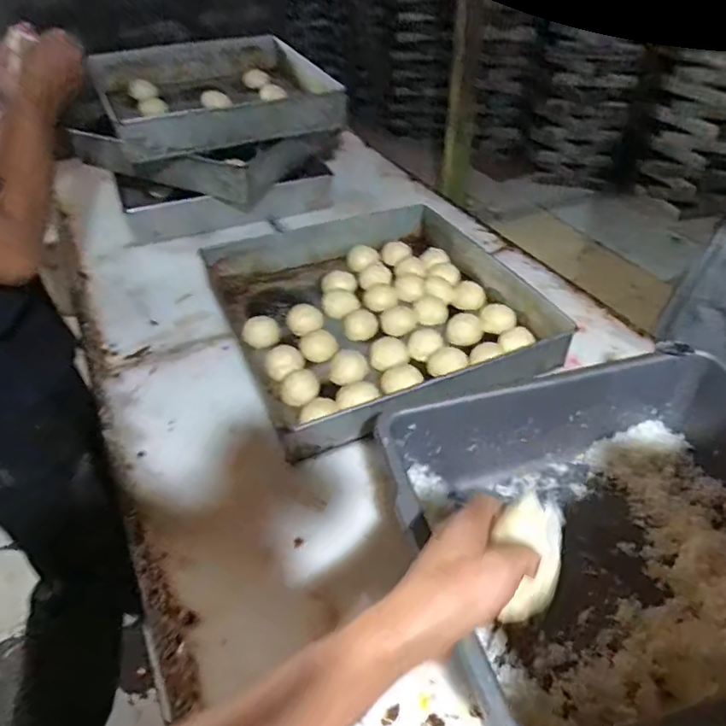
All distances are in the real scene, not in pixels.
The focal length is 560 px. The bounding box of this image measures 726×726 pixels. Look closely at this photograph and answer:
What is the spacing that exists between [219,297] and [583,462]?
0.570 m

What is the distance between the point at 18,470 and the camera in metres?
0.969

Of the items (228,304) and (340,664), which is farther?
(228,304)

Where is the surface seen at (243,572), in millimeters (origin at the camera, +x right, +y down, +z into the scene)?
(-115, 202, 539)

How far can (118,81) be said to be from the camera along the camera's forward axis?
1262mm

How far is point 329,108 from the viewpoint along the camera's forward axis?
1028 mm

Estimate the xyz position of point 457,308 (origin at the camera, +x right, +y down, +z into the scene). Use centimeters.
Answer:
(14.6, -8.4, 86.4)

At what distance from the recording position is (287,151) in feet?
3.359

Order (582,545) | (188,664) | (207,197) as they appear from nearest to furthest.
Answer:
(188,664)
(582,545)
(207,197)

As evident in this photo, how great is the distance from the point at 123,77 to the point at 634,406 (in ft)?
4.133

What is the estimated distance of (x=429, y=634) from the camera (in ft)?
1.018

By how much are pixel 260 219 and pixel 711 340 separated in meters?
0.919

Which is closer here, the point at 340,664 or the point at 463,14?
the point at 340,664

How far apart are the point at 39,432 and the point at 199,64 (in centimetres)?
82.0

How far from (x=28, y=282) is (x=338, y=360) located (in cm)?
45.6

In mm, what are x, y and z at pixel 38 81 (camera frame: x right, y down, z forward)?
(-463, -402, 799)

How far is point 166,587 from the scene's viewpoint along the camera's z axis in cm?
54.0

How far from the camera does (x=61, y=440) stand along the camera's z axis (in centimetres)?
98.6

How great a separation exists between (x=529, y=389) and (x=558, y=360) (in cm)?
19.0

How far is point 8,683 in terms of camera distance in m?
1.353

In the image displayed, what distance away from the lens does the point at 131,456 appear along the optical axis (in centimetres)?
65.4

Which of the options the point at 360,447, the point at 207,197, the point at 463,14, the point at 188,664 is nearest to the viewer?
the point at 188,664
